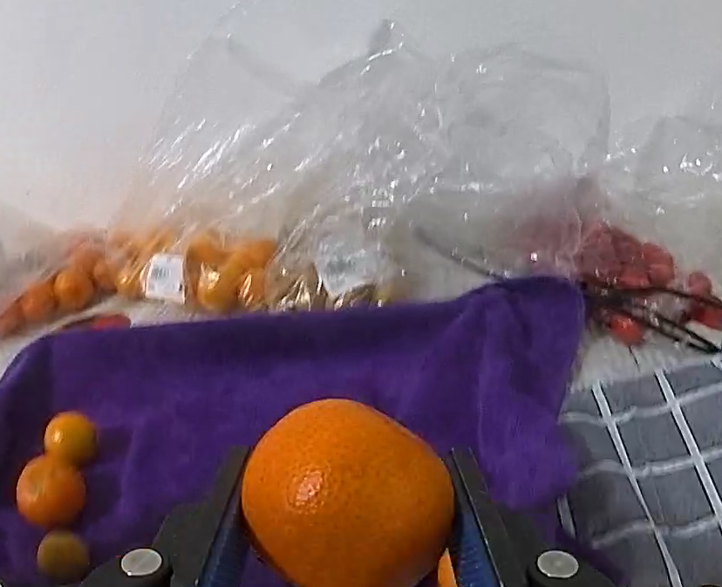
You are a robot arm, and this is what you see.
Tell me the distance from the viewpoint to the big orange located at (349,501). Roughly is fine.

Maybe 8 centimetres.

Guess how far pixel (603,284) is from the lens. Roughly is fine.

Close to 34 centimetres.

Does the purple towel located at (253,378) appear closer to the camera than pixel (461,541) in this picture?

No

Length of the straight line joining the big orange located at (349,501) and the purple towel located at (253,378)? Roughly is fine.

Roughly 26 centimetres in a straight line.

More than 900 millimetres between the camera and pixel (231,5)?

No

